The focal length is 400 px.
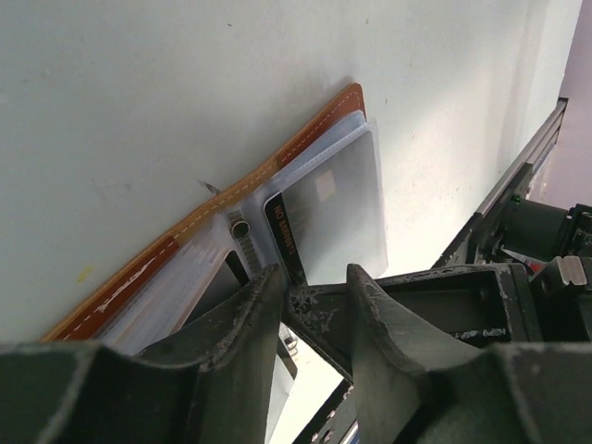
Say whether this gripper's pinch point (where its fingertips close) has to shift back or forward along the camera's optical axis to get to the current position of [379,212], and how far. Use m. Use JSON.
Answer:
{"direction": "forward", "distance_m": 0.065}

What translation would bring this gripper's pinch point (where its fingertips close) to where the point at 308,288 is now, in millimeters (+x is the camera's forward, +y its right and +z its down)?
(7, 0, 8)

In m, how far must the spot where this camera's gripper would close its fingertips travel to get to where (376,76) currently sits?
0.093

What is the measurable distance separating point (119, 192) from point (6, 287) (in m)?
0.032

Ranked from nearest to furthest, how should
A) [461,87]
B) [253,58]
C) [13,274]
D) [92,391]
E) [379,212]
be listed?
1. [92,391]
2. [13,274]
3. [253,58]
4. [379,212]
5. [461,87]

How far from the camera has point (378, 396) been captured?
7.2 centimetres

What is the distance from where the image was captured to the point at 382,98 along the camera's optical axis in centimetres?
18.6

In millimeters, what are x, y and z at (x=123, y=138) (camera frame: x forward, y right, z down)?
(99, -42, -21)

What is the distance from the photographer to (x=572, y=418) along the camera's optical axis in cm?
2.9

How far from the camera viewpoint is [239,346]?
78 mm

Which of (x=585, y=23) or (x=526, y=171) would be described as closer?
(x=526, y=171)

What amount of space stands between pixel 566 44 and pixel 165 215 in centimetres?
59.3

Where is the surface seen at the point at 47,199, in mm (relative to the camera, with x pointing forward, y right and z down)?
(90, -55, -5)

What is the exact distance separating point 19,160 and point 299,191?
0.087m

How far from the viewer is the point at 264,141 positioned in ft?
0.446

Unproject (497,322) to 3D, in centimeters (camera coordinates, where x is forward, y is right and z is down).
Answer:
(12.7, 6.6, 3.3)

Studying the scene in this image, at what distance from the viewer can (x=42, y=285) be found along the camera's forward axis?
9.5 centimetres

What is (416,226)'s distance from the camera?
0.271m

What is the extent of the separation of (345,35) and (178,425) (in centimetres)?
14.3

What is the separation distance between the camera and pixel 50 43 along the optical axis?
0.269 ft

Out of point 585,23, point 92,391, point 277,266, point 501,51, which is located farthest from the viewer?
point 585,23

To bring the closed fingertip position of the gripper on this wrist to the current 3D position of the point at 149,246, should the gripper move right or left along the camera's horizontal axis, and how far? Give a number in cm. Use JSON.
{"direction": "left", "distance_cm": 4.6}

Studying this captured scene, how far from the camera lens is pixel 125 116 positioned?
0.321ft

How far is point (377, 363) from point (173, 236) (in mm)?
71

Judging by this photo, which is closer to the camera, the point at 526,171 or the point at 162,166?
the point at 162,166

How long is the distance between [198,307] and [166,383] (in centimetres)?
8.0

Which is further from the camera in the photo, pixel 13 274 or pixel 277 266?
pixel 277 266
